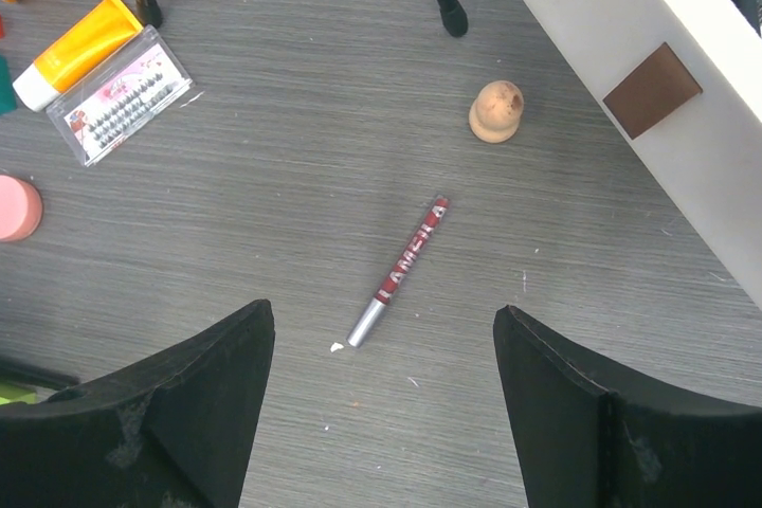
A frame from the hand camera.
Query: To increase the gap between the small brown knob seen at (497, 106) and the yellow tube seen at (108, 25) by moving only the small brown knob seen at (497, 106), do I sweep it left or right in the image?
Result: right
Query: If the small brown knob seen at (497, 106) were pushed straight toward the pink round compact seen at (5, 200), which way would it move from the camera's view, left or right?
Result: left
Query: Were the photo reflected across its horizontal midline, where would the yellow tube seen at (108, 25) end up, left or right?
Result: left
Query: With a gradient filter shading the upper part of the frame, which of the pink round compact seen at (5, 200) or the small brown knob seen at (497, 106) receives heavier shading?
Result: the small brown knob
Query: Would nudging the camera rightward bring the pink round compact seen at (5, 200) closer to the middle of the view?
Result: no
